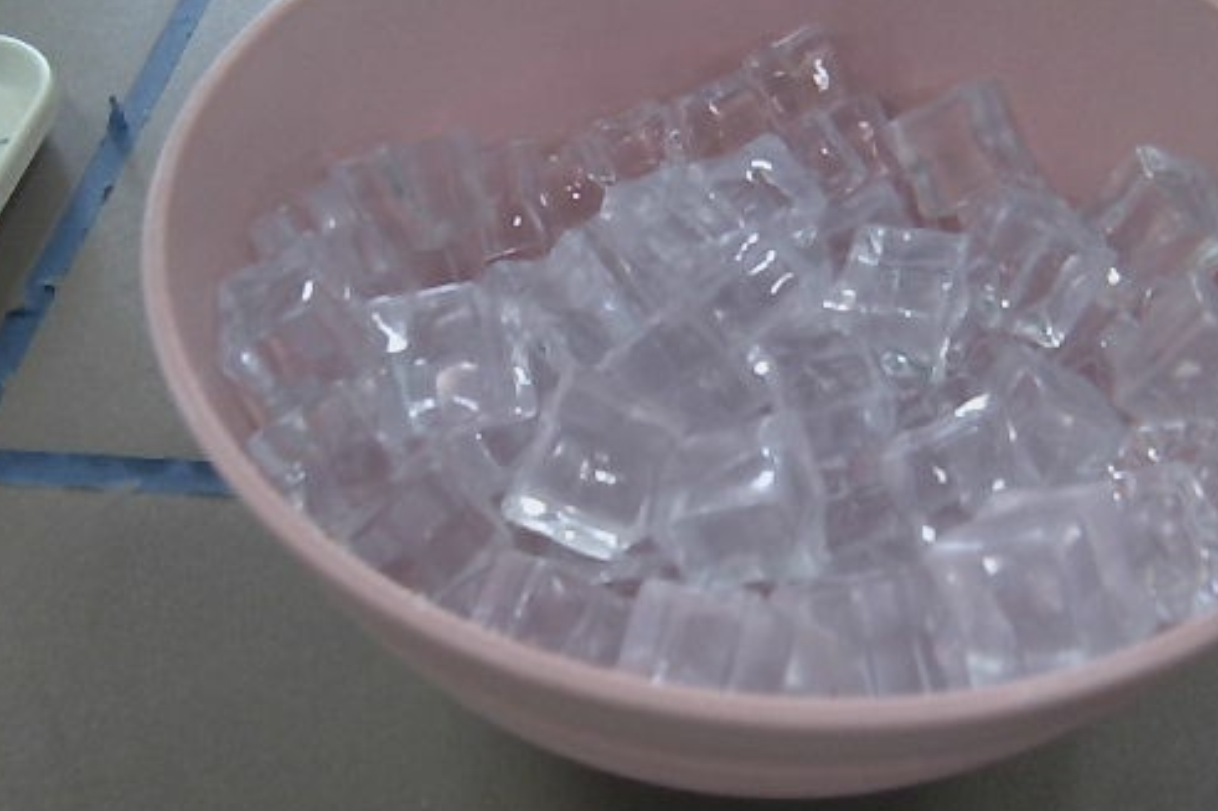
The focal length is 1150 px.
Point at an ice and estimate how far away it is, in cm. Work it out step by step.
Pixel: (956, 145)
Edge pixels: (907, 178), (1015, 129)
Size in pixels = √((1015 − 907)² + (178 − 129)²) = 119 px
Real size ≈ 2.4 cm
Depth = focal length × real size / size in pixels = 1150 × 2.4 / 119 = 23.2 cm
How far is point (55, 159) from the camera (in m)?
0.34
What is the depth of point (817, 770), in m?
0.15
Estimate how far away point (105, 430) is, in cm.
28.0
